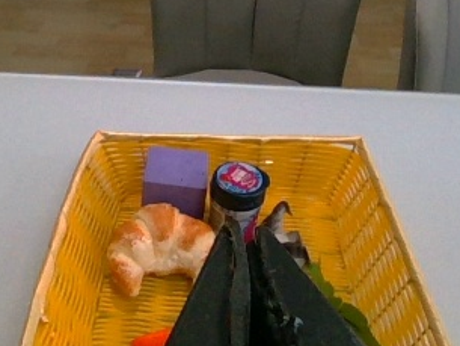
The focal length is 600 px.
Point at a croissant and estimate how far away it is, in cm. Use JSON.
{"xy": [162, 242], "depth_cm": 50.6}
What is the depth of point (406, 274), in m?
0.464
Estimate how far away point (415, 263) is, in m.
0.462
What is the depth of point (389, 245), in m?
0.496
